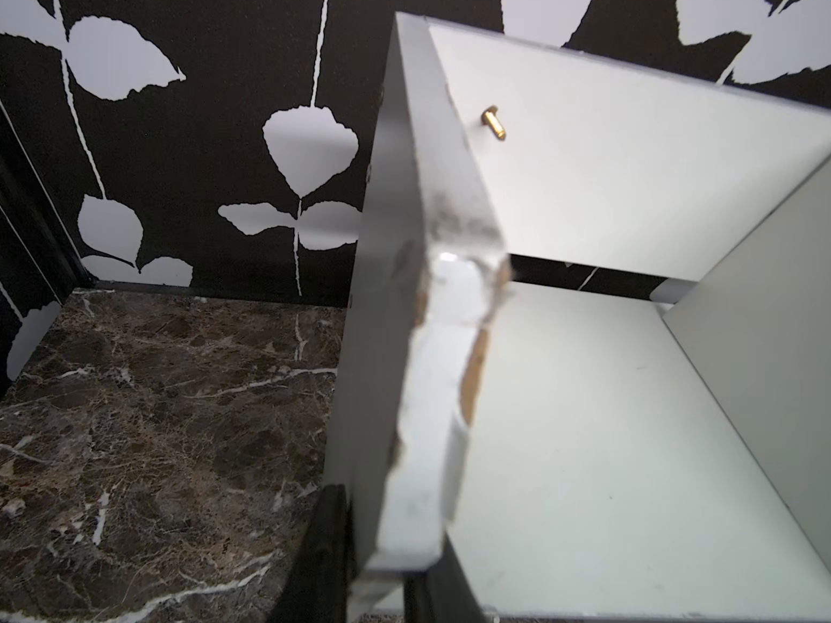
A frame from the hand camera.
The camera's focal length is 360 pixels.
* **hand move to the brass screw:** Right: 43 millimetres, up: 83 millimetres and forward: 93 millimetres.
